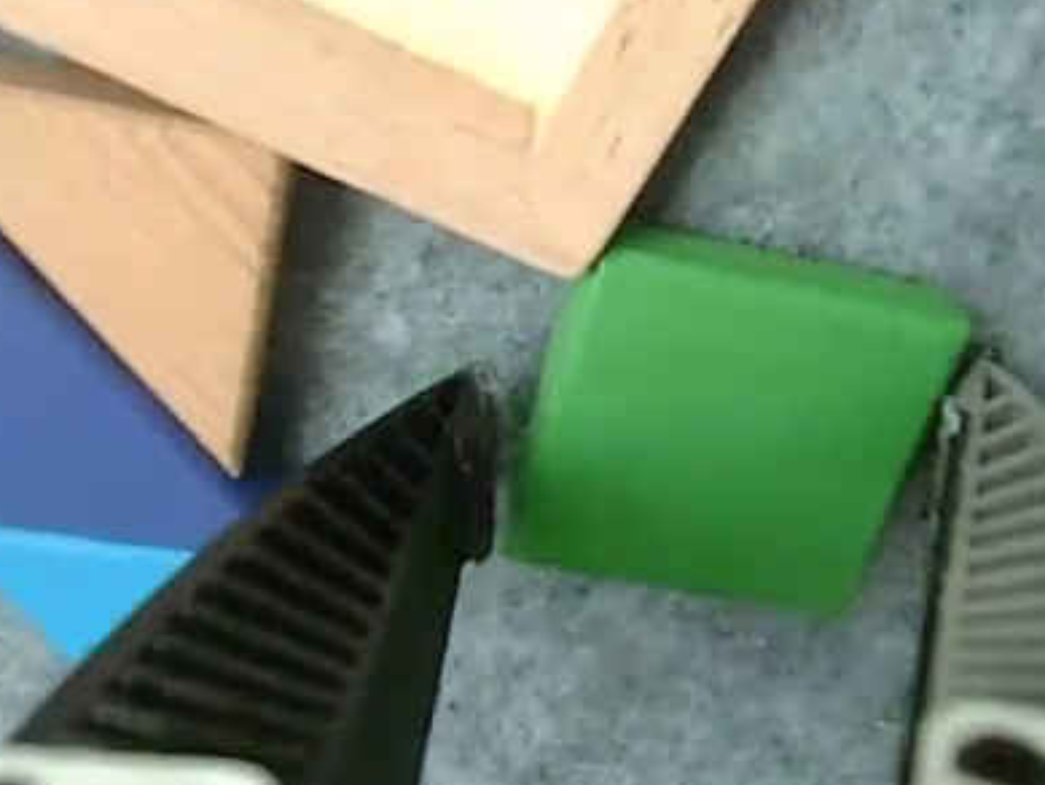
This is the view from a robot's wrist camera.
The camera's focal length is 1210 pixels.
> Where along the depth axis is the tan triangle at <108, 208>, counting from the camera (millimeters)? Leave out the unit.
102
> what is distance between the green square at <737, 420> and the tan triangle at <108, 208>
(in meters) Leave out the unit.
0.058
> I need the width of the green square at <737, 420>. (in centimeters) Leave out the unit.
3.5
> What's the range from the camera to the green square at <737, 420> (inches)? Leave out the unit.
4.4
